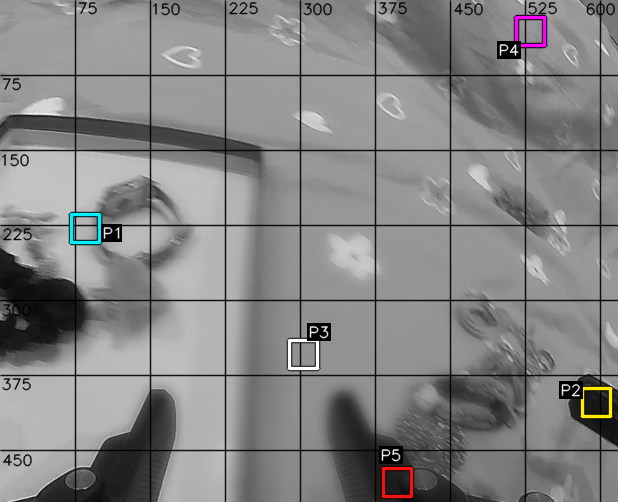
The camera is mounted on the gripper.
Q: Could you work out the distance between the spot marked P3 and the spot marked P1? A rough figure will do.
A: 0.16 m
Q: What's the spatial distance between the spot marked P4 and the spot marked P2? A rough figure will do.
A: 0.60 m
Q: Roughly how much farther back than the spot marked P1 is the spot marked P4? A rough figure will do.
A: 0.29 m
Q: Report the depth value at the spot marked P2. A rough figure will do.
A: 0.16 m
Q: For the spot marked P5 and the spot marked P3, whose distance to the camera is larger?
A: The spot marked P3
